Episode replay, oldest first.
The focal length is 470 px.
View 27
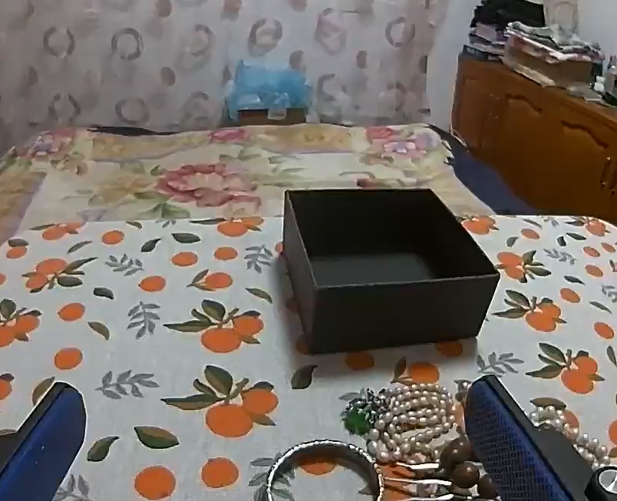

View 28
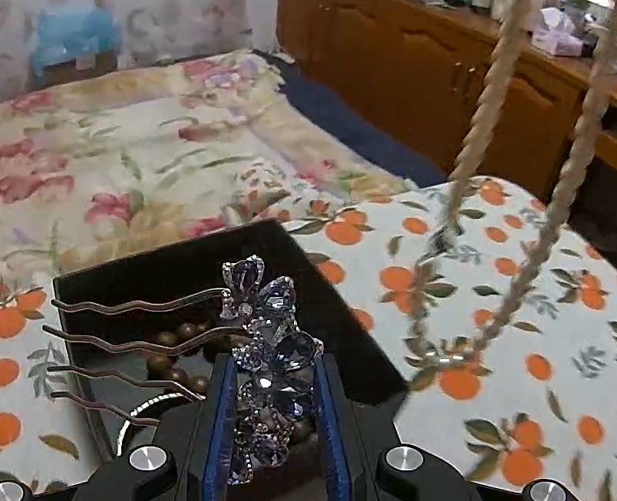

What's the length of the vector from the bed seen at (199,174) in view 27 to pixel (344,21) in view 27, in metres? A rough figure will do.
1.3 m
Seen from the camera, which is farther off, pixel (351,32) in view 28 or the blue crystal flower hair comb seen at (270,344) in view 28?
Pixel (351,32) in view 28
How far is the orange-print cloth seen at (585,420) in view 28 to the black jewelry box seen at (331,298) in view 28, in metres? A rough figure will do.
0.2 m
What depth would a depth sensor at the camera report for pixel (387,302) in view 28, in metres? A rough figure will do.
0.3 m
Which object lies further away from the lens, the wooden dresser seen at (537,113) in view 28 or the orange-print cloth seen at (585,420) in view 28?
The wooden dresser
